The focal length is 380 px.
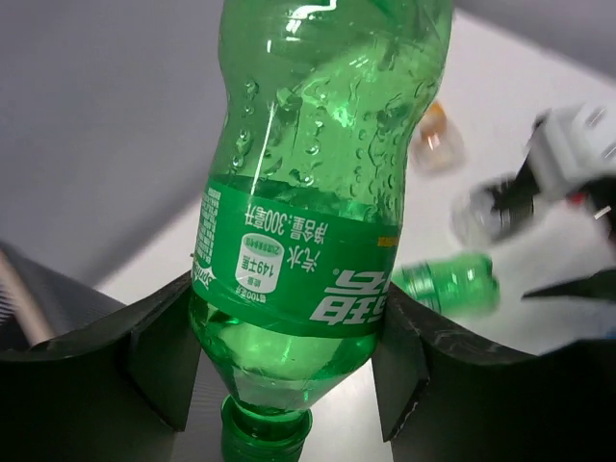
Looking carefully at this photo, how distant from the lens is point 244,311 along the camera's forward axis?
96 mm

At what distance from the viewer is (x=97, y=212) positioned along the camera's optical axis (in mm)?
530

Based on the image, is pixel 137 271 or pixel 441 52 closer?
pixel 441 52

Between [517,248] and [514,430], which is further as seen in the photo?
[517,248]

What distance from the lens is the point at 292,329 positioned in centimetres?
9.6

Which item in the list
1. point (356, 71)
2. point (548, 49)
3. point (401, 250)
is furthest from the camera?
point (548, 49)

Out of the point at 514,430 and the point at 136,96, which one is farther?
the point at 136,96

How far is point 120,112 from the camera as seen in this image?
0.453m

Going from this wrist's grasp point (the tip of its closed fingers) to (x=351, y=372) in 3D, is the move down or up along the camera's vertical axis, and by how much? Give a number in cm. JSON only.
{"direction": "down", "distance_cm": 2.3}

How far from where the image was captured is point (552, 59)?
0.549 m

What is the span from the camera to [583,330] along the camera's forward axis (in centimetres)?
40.7

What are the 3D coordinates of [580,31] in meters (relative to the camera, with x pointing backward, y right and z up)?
(-0.543, 0.406, 0.295)

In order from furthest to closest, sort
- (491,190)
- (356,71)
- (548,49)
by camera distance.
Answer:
(548,49) > (491,190) > (356,71)

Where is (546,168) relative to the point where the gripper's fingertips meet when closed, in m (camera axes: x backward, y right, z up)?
(-0.062, 0.144, 0.054)

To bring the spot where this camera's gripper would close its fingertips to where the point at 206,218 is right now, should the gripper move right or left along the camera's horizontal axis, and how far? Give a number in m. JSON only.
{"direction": "left", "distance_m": 0.021}

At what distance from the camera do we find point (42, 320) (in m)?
0.221

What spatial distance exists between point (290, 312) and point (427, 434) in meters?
0.040

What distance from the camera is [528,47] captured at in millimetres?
567

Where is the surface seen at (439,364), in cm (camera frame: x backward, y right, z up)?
(-6.7, 2.5, -2.3)

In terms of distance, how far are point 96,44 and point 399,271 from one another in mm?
410

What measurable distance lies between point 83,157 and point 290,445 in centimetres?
46.2

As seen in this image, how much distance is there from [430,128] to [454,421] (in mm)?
525

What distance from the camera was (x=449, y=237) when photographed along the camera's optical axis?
19.00 inches

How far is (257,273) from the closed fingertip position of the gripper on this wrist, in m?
0.056

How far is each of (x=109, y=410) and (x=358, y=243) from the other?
0.211 feet

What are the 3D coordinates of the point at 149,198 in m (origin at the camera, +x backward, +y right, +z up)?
(-0.573, -0.230, 0.055)

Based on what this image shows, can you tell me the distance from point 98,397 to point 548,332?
0.472 meters
